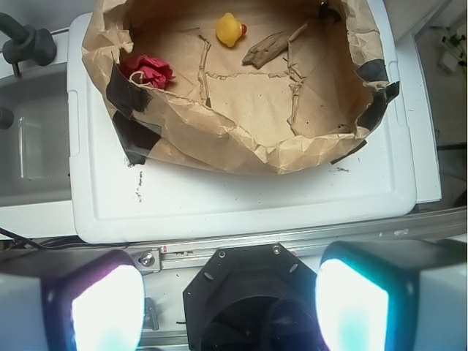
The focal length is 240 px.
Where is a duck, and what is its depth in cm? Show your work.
Position in the image: (230, 30)
Opposite edges: (218, 40), (237, 21)
Size in pixels = sqrt((237 - 218)^2 + (40 - 21)^2) = 27 px
Real size: about 3.0 cm
Distance = focal length * real size / size in pixels = 240 * 3.0 / 27 = 26.7 cm
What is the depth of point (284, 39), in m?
0.277
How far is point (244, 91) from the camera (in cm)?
28.8
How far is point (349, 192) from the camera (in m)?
0.275
